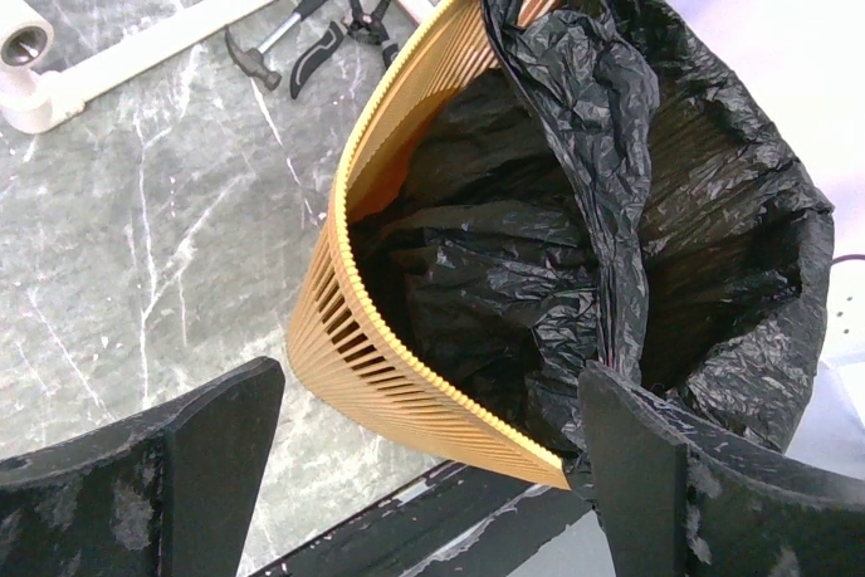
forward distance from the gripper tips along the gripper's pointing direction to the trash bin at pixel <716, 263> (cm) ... 14.9
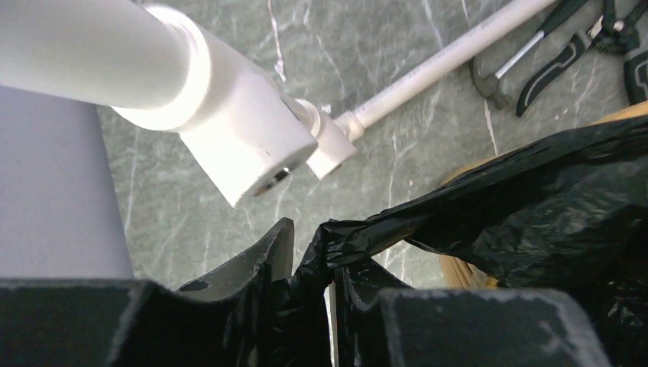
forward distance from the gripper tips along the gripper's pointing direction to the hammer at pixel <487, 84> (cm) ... 23.8
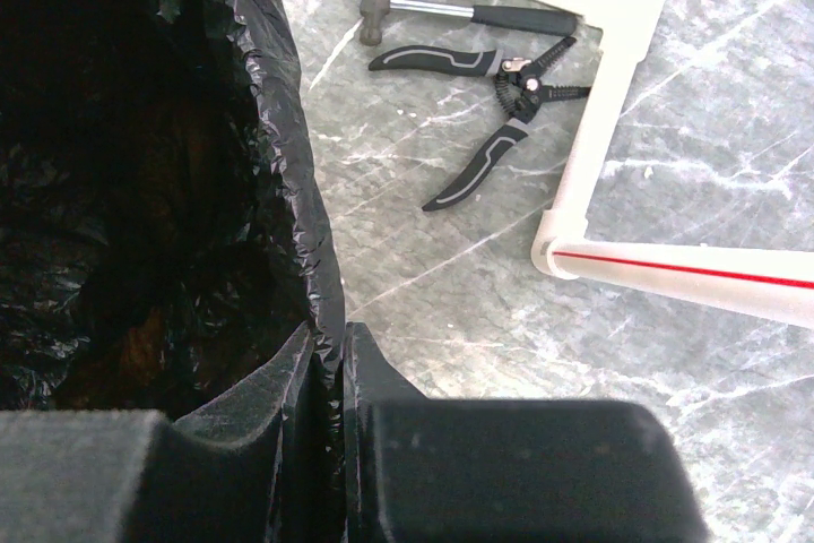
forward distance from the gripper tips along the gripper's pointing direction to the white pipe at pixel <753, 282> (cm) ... 2.7
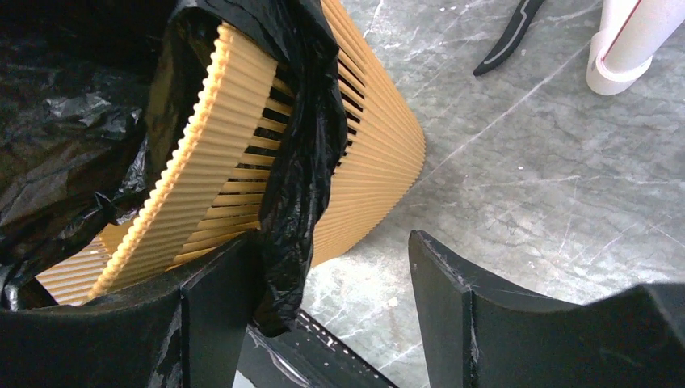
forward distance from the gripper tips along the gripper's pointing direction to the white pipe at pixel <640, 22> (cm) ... 11.7
